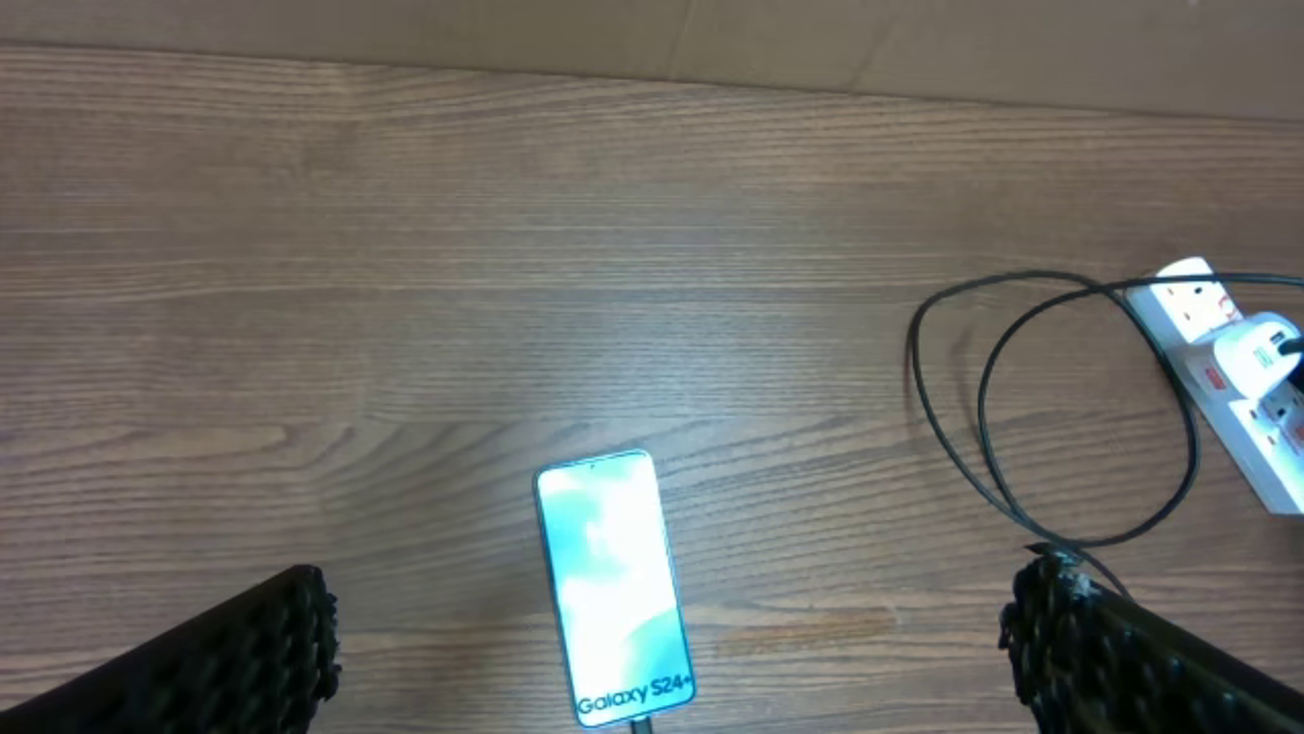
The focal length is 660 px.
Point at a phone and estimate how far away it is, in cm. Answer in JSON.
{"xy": [600, 496], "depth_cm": 42.2}
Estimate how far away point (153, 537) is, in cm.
38.4
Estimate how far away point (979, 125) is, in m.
0.540
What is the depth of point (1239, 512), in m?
0.507
